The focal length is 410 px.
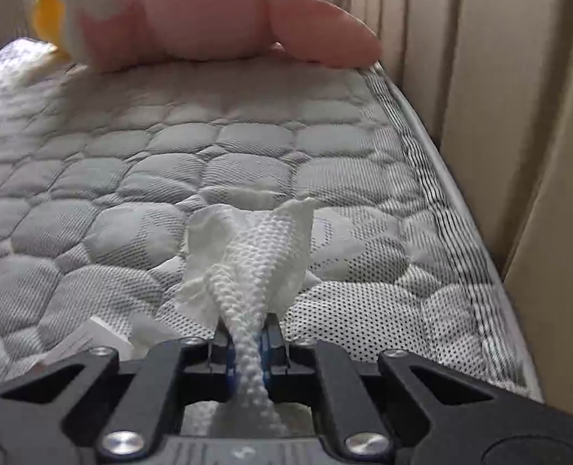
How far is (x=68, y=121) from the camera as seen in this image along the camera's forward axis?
45.3 cm

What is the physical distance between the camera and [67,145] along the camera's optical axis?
39.0 centimetres

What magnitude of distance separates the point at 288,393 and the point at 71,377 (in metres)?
0.049

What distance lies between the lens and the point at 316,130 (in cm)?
38.0

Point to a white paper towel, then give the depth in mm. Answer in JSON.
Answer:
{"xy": [256, 251], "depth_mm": 144}

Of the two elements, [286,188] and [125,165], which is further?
[125,165]

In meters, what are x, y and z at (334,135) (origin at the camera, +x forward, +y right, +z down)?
(0.370, 0.045, -0.088)

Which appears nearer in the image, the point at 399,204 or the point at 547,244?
the point at 547,244

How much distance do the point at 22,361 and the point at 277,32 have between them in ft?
1.731

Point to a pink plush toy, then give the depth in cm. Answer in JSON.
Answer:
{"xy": [210, 12], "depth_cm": 52.0}

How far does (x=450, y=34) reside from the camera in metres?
0.333

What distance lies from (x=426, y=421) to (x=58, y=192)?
33.4cm

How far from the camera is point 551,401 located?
0.165m

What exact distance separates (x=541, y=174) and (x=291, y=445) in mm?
219

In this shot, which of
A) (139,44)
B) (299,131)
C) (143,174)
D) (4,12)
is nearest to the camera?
(143,174)

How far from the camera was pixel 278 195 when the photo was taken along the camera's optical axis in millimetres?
296

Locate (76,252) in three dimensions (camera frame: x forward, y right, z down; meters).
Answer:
(0.247, -0.137, 0.014)

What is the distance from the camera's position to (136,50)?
22.84 inches

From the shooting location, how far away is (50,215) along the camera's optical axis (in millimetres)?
283
